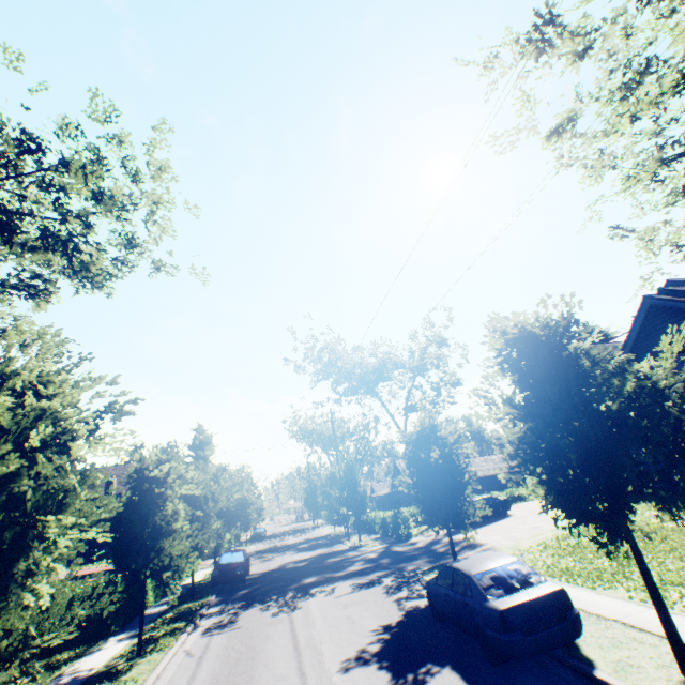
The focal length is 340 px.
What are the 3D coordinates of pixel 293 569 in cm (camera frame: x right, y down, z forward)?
(-305, 1425, 2145)

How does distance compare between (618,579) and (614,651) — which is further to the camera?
(618,579)

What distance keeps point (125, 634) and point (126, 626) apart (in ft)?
4.49

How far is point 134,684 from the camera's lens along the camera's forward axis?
877cm

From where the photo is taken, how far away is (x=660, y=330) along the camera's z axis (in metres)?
15.7

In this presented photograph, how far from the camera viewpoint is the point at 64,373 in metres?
7.02

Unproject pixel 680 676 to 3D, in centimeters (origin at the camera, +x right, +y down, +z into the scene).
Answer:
(554, 549, 562)

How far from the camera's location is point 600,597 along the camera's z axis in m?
9.27

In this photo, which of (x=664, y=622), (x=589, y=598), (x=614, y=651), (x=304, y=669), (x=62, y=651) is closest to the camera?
(x=664, y=622)

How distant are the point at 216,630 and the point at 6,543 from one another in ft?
35.4

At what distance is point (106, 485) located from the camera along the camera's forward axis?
4300 centimetres

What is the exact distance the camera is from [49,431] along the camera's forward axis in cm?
520

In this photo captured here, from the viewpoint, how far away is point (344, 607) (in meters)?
12.5

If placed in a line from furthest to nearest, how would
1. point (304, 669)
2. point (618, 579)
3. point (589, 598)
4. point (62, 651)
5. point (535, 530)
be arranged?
point (535, 530) → point (62, 651) → point (618, 579) → point (589, 598) → point (304, 669)

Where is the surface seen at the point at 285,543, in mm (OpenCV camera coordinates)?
(-6447, 22595, 38562)

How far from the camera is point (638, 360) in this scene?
16781mm

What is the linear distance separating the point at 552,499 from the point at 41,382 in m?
11.0

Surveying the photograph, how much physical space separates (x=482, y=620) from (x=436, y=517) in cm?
560

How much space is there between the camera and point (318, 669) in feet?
26.8

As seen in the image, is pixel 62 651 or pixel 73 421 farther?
pixel 62 651

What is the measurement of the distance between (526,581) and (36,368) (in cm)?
1090

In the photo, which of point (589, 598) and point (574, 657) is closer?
point (574, 657)

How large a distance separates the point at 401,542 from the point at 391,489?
26.2 meters
